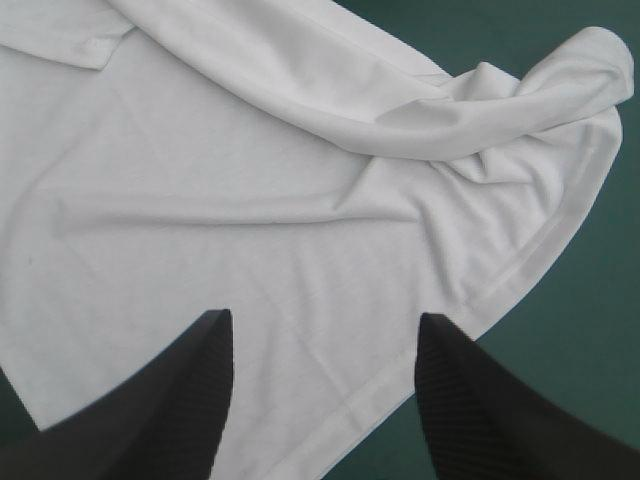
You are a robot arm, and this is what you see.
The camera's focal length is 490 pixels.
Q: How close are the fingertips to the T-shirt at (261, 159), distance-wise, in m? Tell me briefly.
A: Straight-line range from the fingertips to the T-shirt at (261, 159): 0.23 m.
